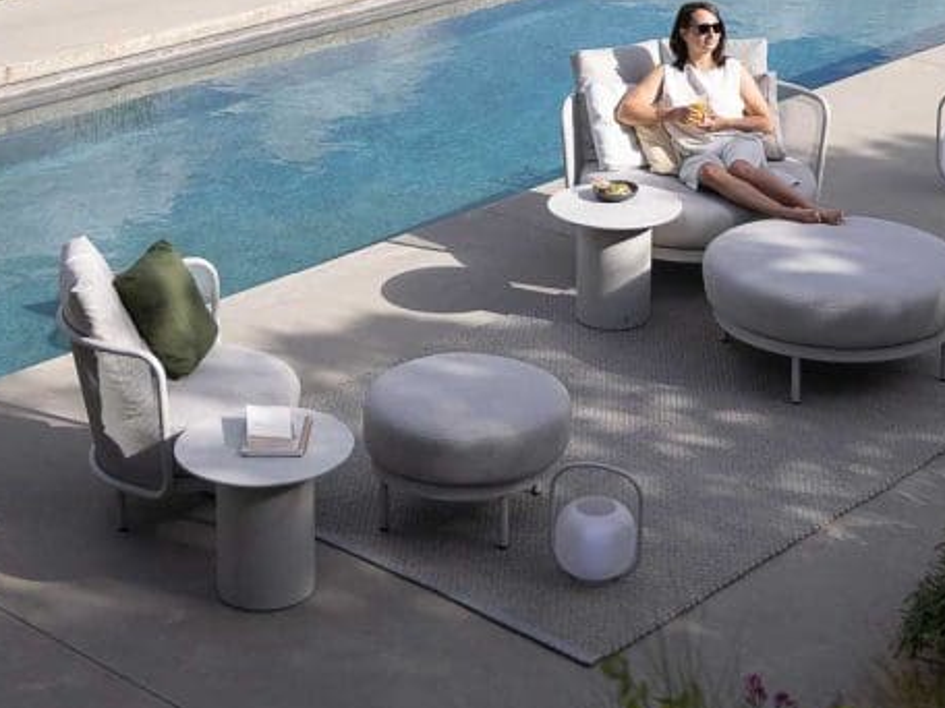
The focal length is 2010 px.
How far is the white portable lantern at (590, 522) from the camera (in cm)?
537.1
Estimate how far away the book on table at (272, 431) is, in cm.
536.3
